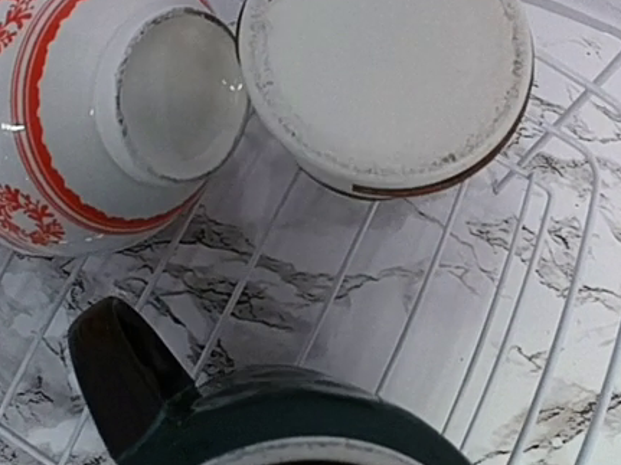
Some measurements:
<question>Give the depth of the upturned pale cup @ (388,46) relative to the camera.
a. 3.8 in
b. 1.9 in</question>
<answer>a</answer>
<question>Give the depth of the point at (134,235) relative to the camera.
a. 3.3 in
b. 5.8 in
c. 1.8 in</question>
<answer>b</answer>
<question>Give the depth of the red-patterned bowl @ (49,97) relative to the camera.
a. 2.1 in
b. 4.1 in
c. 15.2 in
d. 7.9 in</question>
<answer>b</answer>
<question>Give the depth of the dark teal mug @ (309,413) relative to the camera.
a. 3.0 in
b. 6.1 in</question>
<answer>a</answer>
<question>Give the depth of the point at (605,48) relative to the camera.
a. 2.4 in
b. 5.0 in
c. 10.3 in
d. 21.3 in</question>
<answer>c</answer>
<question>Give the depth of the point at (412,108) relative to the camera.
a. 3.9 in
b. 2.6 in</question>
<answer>a</answer>
